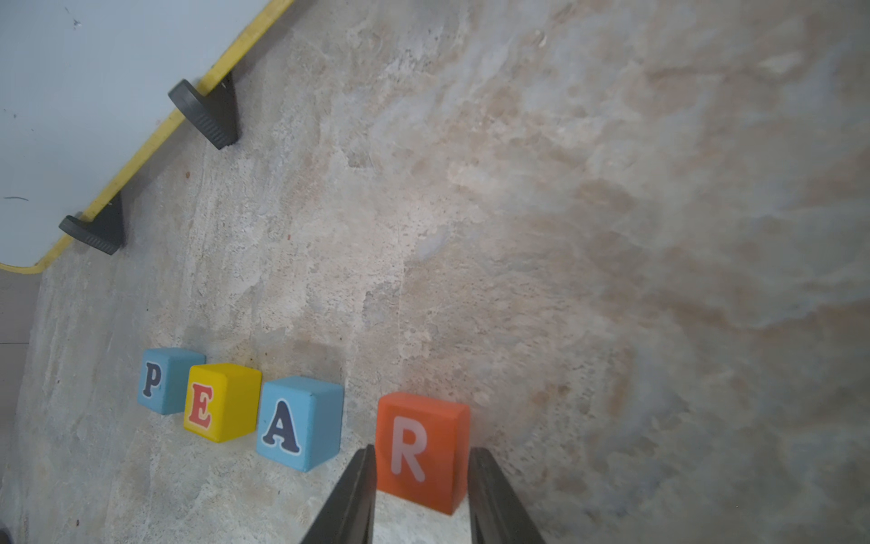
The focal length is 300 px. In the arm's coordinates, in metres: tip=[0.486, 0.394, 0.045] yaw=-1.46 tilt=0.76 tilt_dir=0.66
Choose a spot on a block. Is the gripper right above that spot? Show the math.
Block: at (303, 403)
Spot straight below the gripper: (422, 462)
Offset right in the picture ≈ -0.055 m
Offset up in the picture ≈ 0.011 m
Picture right, in the arm's axes = (cos(yaw), sin(yaw)) = (cos(-1.46), sin(-1.46)) = (0.111, -0.994)
Picture up, in the arm's axes = (-sin(yaw), cos(yaw)) = (0.994, 0.111)
Move = offset right × picture right + offset up × picture up = -0.055 × (0.111, -0.994) + 0.011 × (0.994, 0.111) = (0.005, 0.056) m
New position = tip + move = (0.486, 0.394) + (0.005, 0.056) = (0.491, 0.450) m
Length of the move = √(0.005² + 0.056²) = 0.056 m
Lined up (within 0.02 m)? 0.056 ≥ 0.02, so no
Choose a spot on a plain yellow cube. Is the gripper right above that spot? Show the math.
Plain yellow cube: at (221, 405)
Spot straight below the gripper: (422, 462)
Offset right in the picture ≈ -0.109 m
Offset up in the picture ≈ 0.006 m
Picture right, in the arm's axes = (cos(yaw), sin(yaw)) = (cos(-1.46), sin(-1.46)) = (0.111, -0.994)
Picture up, in the arm's axes = (-sin(yaw), cos(yaw)) = (0.994, 0.111)
Move = offset right × picture right + offset up × picture up = -0.109 × (0.111, -0.994) + 0.006 × (0.994, 0.111) = (-0.006, 0.109) m
New position = tip + move = (0.486, 0.394) + (-0.006, 0.109) = (0.480, 0.503) m
Length of the move = √((-0.006)² + 0.109²) = 0.109 m
Lined up (within 0.02 m)? 0.109 ≥ 0.02, so no
